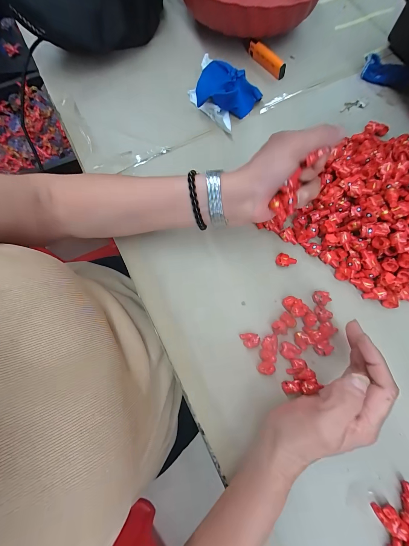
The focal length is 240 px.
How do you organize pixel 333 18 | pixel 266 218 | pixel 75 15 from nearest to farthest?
pixel 266 218, pixel 75 15, pixel 333 18

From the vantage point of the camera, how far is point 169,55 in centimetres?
43.3

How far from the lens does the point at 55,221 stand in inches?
10.23

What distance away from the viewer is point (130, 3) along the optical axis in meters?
0.373

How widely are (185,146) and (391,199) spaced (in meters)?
0.284

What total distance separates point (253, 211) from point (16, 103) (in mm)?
761

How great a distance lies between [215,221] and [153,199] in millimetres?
72

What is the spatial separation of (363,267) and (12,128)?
32.60 inches

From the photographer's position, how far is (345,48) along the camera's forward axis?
18.36 inches

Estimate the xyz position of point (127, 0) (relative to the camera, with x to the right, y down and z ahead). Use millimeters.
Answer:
(-120, -425, 369)

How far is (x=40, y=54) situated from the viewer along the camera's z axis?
408mm

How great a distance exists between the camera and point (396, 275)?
29.7 centimetres

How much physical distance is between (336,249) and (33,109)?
78.8 centimetres

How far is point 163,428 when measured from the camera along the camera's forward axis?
0.976ft

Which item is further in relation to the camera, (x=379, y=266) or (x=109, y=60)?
(x=109, y=60)

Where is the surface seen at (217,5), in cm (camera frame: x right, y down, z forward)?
(1.9, -38.3, 33.9)

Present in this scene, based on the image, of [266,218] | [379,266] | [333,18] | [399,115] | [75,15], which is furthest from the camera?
[333,18]

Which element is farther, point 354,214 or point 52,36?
point 52,36

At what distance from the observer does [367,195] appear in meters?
0.296

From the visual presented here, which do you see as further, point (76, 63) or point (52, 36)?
point (76, 63)

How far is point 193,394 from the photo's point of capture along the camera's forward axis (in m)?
0.294

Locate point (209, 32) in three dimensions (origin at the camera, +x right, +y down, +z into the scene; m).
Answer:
(0.008, -0.411, 0.404)

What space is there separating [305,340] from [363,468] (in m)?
0.151
